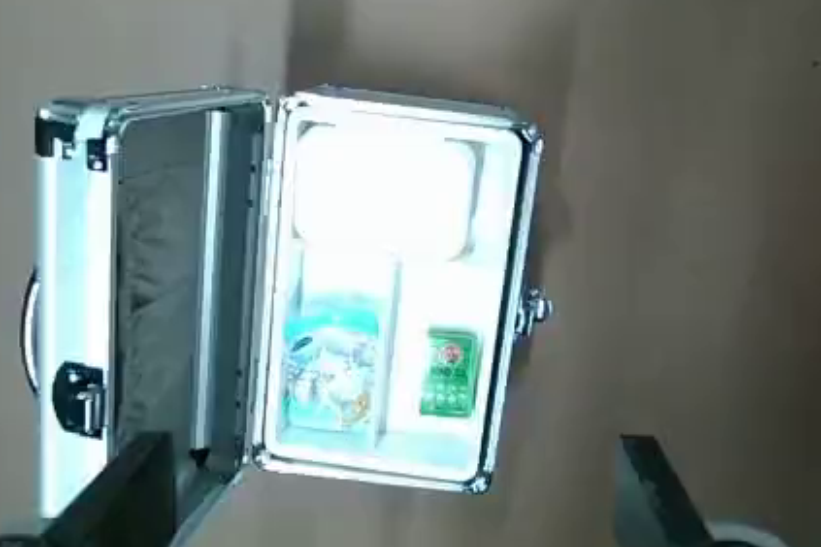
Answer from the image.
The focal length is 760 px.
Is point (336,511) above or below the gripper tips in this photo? Below.
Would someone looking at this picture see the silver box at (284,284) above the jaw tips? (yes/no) Yes.
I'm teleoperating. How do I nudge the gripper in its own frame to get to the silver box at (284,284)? 9.7 cm to the left, 4.3 cm down, 32.4 cm forward.
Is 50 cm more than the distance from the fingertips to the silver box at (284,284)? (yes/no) Yes.
